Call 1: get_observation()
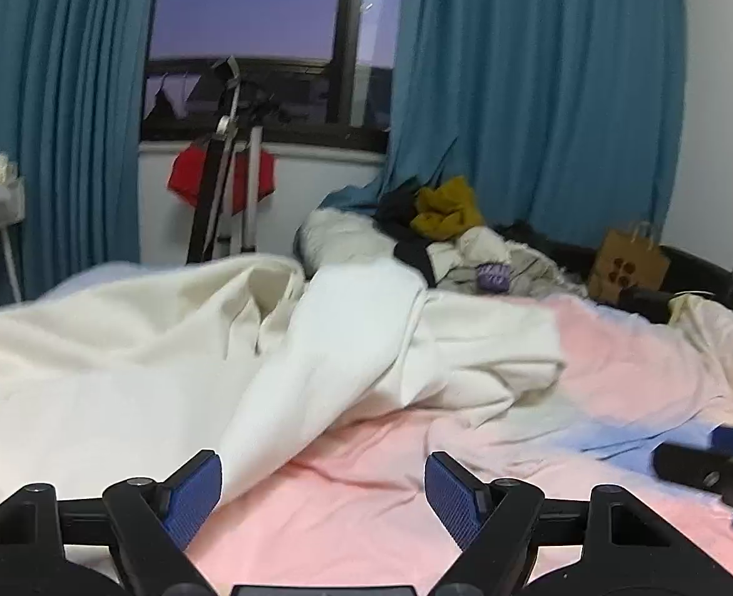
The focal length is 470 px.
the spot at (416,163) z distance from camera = 180 centimeters.
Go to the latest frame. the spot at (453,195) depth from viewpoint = 163 centimeters.
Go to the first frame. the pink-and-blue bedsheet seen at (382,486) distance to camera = 36 centimeters.
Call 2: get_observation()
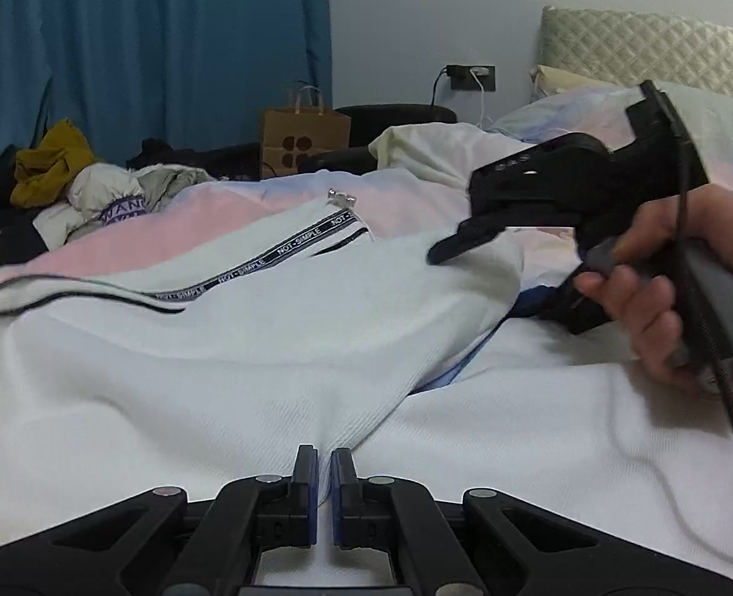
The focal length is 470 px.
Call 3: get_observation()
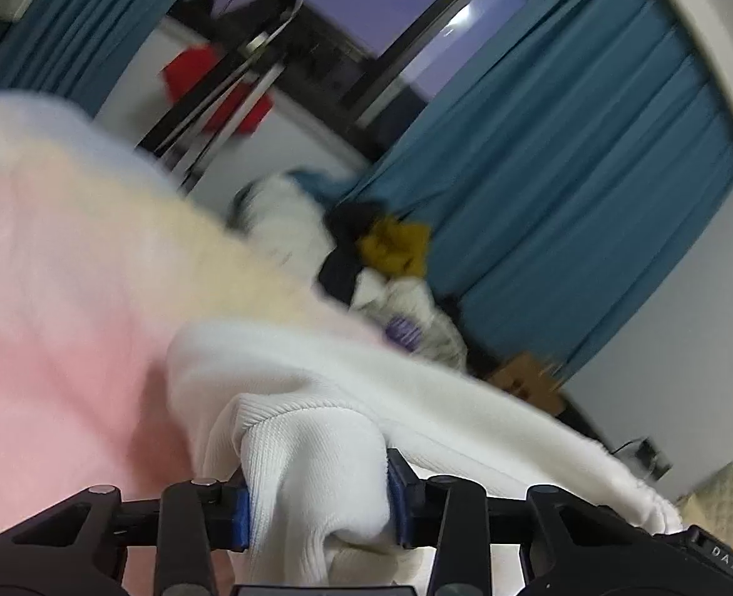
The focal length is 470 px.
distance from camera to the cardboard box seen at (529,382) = 182 centimeters.
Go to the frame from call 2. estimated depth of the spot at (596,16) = 111 centimeters.
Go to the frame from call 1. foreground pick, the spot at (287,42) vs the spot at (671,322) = The spot at (671,322).
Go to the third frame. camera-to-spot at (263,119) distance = 169 centimeters.
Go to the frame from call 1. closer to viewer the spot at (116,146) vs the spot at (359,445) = The spot at (359,445).
